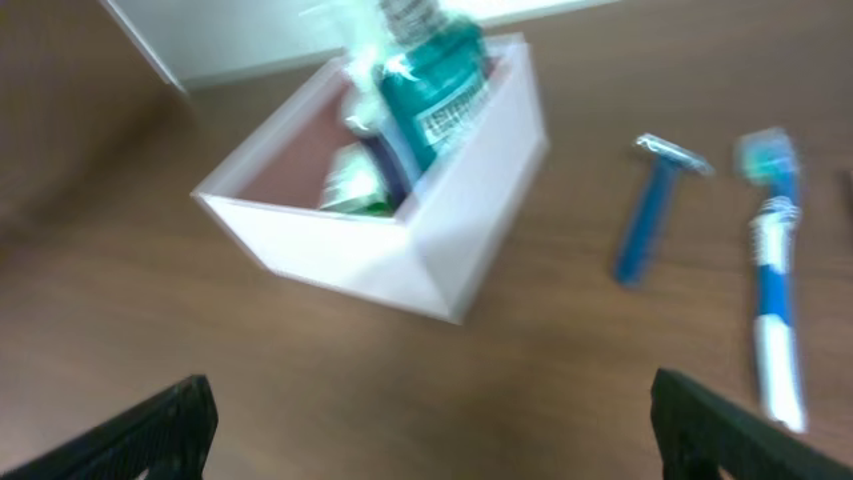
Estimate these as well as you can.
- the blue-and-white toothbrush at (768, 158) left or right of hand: right
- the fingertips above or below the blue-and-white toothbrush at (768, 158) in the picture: below
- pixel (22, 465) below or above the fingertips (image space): below
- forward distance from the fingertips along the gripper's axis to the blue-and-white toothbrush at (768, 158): 0.20 meters
